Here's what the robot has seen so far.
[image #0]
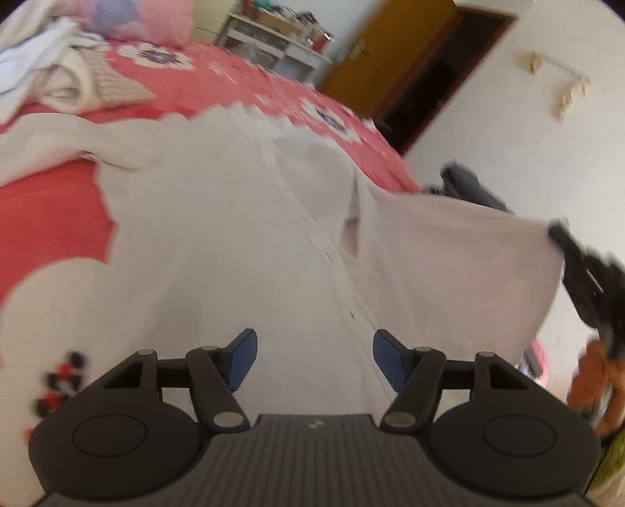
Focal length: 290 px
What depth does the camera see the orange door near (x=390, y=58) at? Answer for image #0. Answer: The depth at the orange door near (x=390, y=58) is 2.072 m.
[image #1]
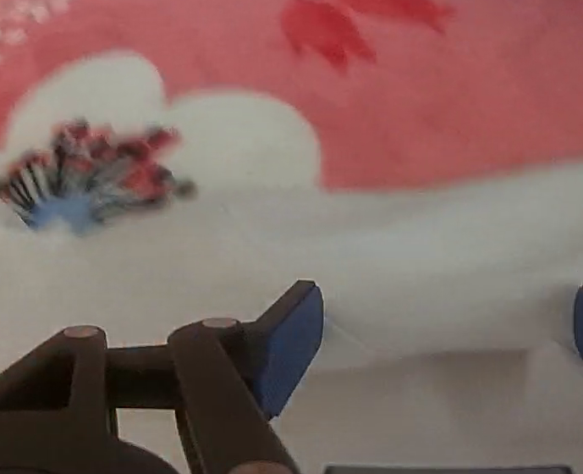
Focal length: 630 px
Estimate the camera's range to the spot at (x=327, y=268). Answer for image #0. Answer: The spot at (x=327, y=268) has a depth from the camera of 0.289 m.
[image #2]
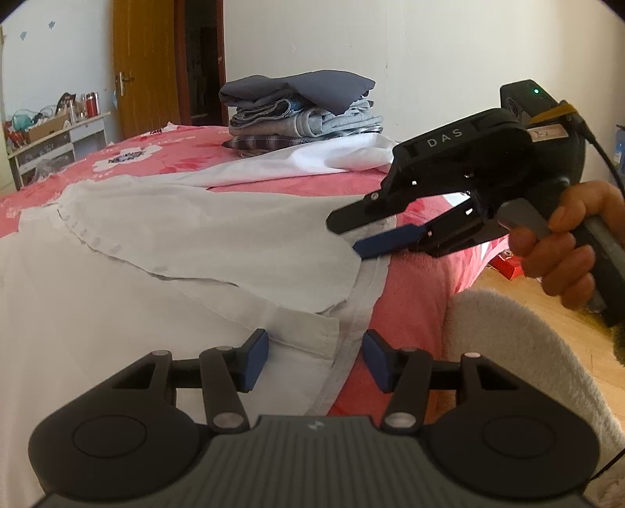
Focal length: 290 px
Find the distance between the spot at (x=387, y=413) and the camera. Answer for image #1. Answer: The range from the camera to the spot at (x=387, y=413) is 0.153 m.
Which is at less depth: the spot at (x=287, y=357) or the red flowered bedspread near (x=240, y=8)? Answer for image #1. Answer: The spot at (x=287, y=357) and the red flowered bedspread near (x=240, y=8) differ in depth, and the closer of them is the spot at (x=287, y=357).
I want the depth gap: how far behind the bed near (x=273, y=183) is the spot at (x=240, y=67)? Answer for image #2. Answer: Depth-wise, the spot at (x=240, y=67) exceeds the bed near (x=273, y=183) by 1.230 m.
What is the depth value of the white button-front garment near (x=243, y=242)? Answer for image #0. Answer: The z-distance from the camera to the white button-front garment near (x=243, y=242) is 0.249 m.
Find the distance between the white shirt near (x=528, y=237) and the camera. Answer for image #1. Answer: Along the camera's viewing axis, the white shirt near (x=528, y=237) is 0.174 m out.
